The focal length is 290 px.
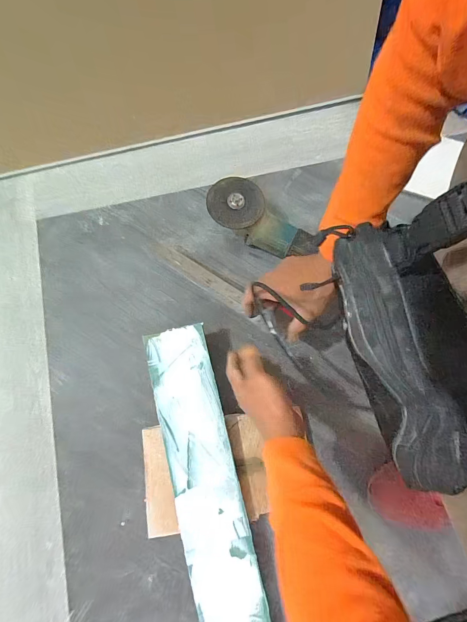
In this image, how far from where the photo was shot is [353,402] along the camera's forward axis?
0.52 metres

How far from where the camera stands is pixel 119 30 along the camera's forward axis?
0.38 metres

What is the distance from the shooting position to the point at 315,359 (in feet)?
1.75

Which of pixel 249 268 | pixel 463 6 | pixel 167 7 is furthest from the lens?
pixel 249 268

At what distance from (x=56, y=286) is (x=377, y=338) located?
567 millimetres

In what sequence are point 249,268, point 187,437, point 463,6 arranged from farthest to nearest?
point 249,268
point 187,437
point 463,6

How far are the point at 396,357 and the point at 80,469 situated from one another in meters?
0.51

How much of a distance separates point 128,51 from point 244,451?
0.62m

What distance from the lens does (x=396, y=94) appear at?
0.832 feet

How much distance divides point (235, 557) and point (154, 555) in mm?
134

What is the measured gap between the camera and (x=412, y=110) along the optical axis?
260mm

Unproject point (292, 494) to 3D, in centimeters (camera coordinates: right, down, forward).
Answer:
(5.2, 16.2, 25.6)

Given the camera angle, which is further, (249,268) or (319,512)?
(249,268)

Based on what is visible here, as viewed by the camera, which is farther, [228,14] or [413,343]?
[228,14]

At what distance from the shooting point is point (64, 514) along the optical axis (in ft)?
1.53

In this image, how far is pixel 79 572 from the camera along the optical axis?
17.76 inches

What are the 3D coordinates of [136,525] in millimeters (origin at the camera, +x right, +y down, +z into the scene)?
(-156, 346, 467)

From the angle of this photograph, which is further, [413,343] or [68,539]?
[68,539]

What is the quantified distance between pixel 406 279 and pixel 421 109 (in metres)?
0.16

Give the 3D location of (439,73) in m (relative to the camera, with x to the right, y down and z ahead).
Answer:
(0.167, -0.193, 0.235)

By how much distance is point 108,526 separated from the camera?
0.47 meters

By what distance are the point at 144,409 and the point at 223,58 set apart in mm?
559

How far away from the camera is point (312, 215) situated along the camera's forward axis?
23.83 inches
